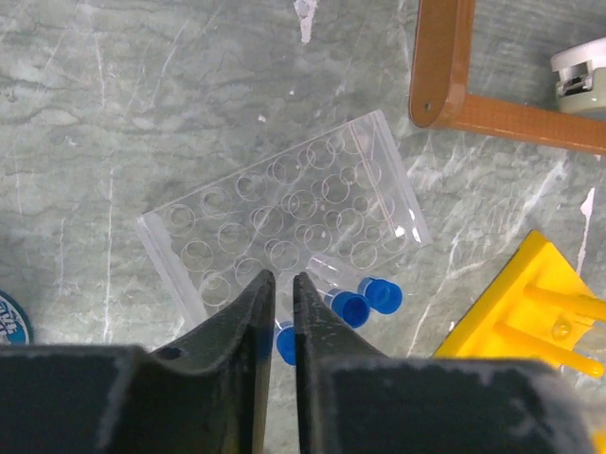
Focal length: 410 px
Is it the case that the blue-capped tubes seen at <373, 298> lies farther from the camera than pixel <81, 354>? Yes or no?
yes
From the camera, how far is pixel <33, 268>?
0.204 m
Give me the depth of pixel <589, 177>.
0.291 m
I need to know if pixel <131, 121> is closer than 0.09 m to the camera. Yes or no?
no
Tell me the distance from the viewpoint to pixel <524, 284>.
0.265 m
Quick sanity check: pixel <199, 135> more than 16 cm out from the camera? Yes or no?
yes
